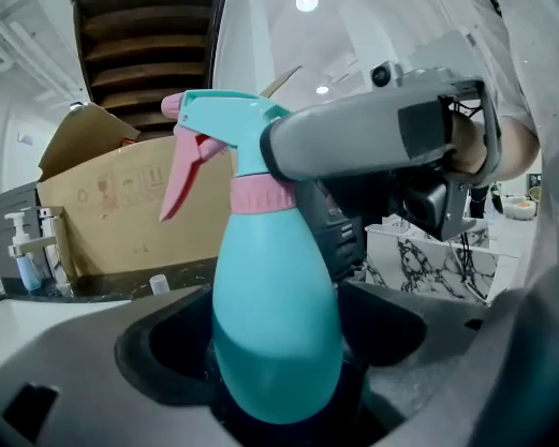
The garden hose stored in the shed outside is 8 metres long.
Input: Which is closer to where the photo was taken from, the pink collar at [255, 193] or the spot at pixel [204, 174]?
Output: The pink collar at [255, 193].
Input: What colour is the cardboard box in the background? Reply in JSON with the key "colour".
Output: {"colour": "brown"}
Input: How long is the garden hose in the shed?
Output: The garden hose in the shed is 8 metres long.
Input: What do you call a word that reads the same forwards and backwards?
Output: A palindrome
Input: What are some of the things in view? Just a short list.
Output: Spray bottle, cardboard box, pump bottle, gripper, marbled panel
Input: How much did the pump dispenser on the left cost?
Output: Can't tell from the photo
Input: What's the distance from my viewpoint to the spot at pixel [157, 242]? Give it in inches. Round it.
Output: 12 inches.
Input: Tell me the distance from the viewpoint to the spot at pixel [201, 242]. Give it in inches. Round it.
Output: 14 inches.
